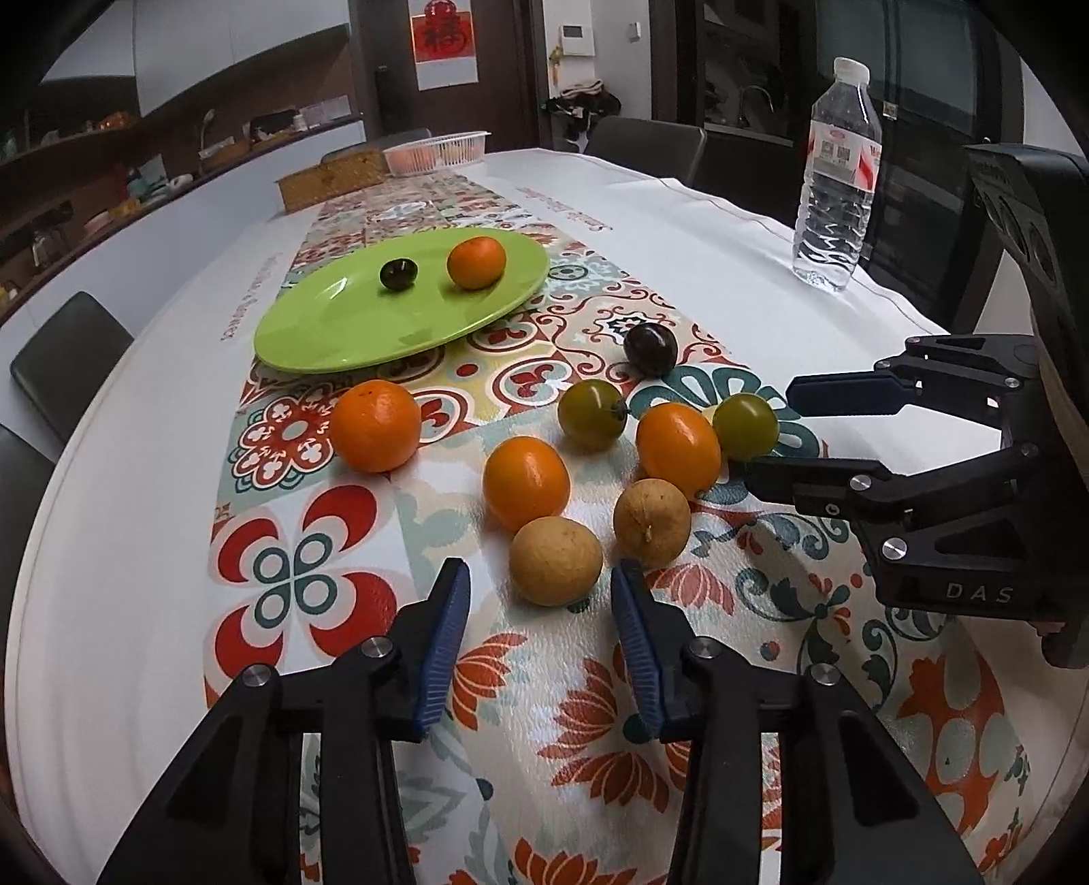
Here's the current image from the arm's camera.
### What's the camera depth reading for the small dark fruit seen at [397, 274]?
[a] 80.3 cm [b] 46.6 cm [c] 27.1 cm
c

### What is the depth value of the white basket?
[a] 74.6 cm [b] 47.2 cm
a

### Looking at the picture, what's the actual width of the tan round fruit seen at [557, 560]?
[a] 1.4 cm [b] 2.8 cm
b

### How much distance separates the camera from the dark plum?
[a] 19.2 cm [b] 9.0 cm [c] 4.3 cm
a

### how far is it the green plate seen at [327, 327] to the small dark fruit seen at [397, 274]
[a] 30.2 cm [b] 6.3 cm [c] 10.6 cm [d] 17.9 cm
b

### What's farther from the viewpoint: the green tomato or the wicker box?
[a] the wicker box [b] the green tomato
a

### Estimate how far from the lens the tan round fruit seen at [557, 560] is.
[a] 6.8 cm [b] 11.7 cm [c] 4.0 cm
b

